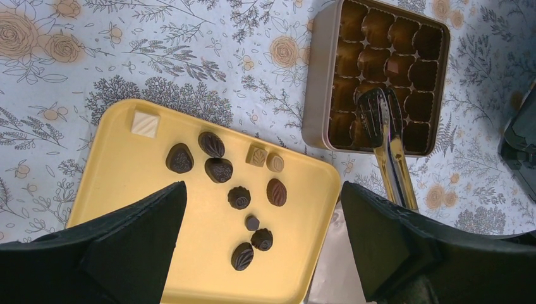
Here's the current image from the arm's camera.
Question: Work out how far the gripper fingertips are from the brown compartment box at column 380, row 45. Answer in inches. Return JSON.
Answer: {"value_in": 11.5}

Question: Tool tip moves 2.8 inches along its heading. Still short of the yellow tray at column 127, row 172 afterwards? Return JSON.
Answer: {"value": true}

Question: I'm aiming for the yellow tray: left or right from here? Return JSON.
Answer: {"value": "left"}

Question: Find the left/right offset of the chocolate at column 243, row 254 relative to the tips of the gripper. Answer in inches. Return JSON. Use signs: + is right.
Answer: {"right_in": -1.2}

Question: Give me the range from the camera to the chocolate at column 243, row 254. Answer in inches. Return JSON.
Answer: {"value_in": 13.5}

